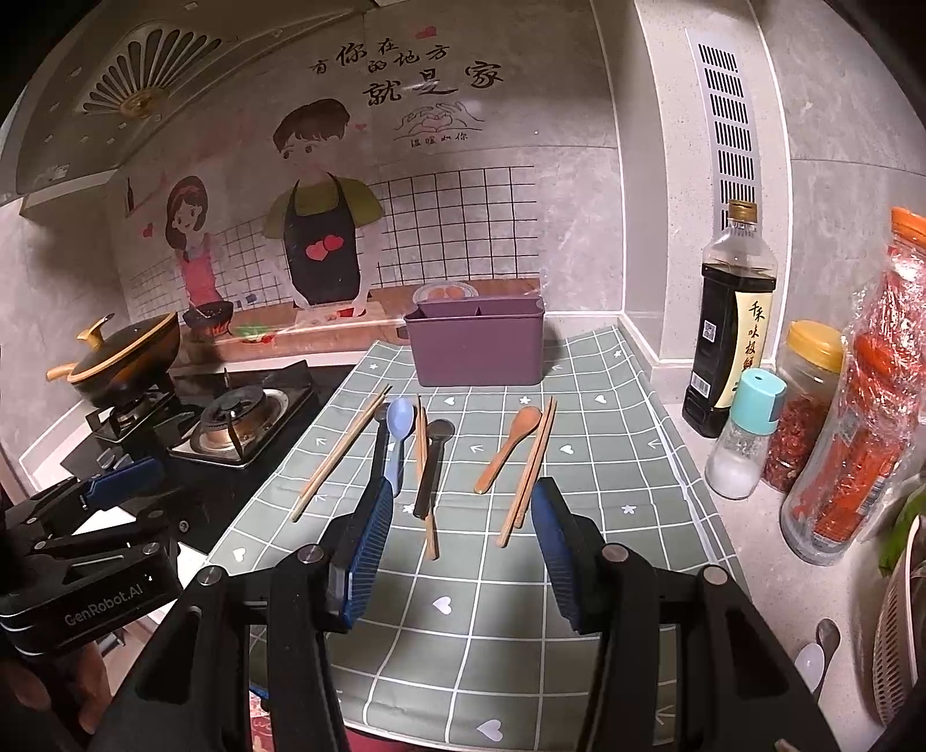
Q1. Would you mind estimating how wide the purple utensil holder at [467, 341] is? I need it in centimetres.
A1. 18.0 cm

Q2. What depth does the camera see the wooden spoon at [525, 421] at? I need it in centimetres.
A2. 41.1 cm

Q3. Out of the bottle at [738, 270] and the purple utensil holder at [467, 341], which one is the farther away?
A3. the purple utensil holder

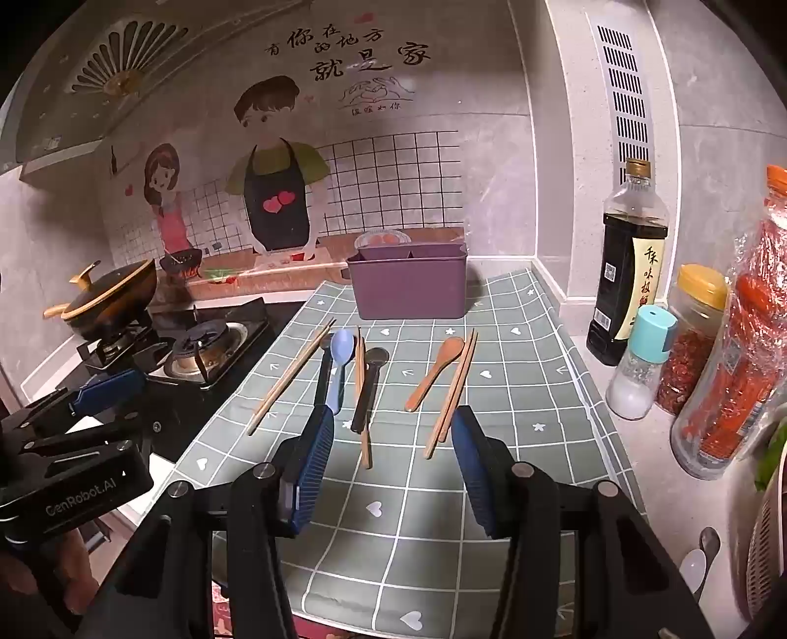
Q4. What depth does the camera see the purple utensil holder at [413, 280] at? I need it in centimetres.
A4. 46.0 cm

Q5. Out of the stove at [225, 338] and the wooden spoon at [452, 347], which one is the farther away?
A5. the stove

